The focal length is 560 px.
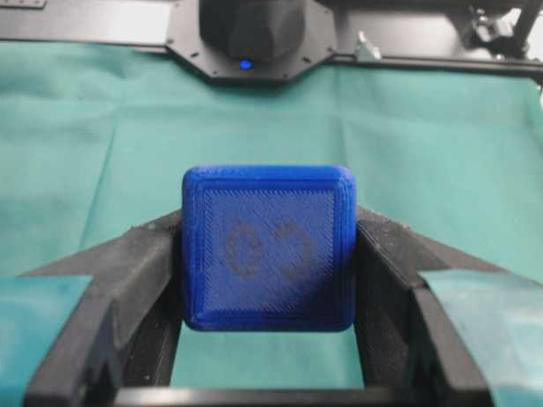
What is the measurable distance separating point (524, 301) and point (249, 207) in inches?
2.61

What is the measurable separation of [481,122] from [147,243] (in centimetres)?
55.6

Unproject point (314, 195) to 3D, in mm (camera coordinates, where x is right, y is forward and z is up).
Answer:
(11, 137, 2)

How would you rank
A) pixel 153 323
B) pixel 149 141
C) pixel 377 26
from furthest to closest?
pixel 377 26 > pixel 149 141 > pixel 153 323

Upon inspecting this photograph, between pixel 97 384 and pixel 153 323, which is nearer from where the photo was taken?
pixel 97 384

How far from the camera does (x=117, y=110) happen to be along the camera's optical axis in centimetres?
58.1

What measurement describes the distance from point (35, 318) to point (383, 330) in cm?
7.7

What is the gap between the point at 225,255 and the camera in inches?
5.42

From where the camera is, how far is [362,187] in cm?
53.6

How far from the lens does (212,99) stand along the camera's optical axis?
0.599m

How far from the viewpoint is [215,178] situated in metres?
0.137

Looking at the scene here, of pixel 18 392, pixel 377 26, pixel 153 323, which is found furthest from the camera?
pixel 377 26

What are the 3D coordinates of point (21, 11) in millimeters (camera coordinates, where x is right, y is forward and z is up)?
(-315, 692, 241)

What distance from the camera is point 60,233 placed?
478 mm

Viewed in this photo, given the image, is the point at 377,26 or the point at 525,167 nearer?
the point at 525,167

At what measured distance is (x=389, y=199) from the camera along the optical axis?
529 millimetres

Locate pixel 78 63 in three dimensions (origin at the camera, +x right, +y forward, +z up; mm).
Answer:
(-215, 618, 156)

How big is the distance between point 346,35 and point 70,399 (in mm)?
662

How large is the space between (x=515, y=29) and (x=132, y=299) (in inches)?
28.76

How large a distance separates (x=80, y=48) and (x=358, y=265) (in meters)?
0.574

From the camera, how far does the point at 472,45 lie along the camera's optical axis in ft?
2.304

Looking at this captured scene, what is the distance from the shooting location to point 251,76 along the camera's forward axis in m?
0.602

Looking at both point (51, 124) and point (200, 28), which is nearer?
point (51, 124)
